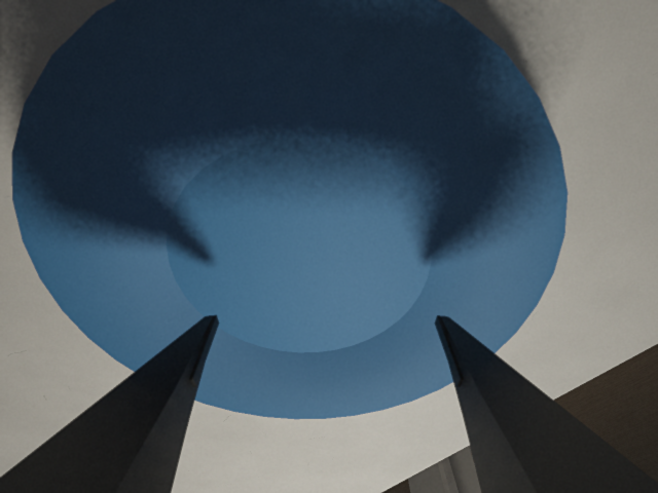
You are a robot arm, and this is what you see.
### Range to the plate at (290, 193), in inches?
4.3 in

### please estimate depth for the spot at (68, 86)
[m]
0.079 m

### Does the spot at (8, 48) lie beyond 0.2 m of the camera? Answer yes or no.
no

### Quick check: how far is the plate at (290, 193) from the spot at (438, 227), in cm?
5.7 cm

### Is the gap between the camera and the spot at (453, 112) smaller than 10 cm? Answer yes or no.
yes

